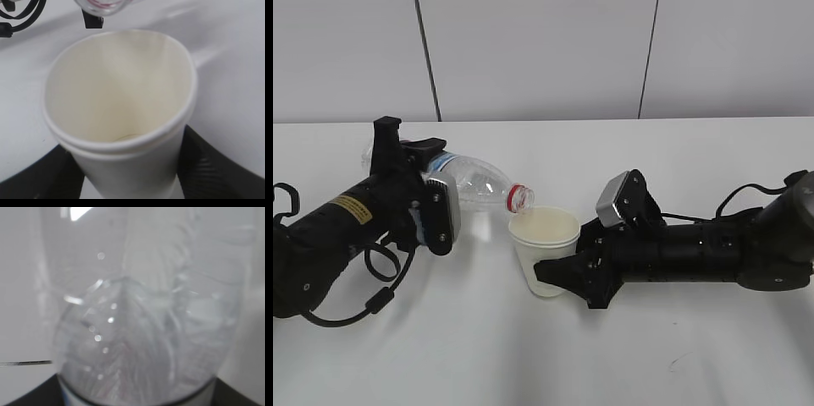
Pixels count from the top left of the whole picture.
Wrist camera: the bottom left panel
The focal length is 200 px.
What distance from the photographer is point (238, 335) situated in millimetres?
202

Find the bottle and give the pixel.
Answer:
[141,343]

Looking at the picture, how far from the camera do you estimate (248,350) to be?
7.34 inches

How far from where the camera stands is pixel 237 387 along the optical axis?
0.654 ft

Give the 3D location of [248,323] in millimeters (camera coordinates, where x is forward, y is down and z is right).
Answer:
(190, 22, 107)

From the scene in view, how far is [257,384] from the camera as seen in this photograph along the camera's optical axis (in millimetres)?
174

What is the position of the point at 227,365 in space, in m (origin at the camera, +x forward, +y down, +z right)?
(0.215, 0.069, 0.099)

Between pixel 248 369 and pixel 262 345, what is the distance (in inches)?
1.13

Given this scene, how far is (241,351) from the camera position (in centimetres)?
19.6

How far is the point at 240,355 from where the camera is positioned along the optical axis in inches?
7.73

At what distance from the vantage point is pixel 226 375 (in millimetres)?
216

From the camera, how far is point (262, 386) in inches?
6.63
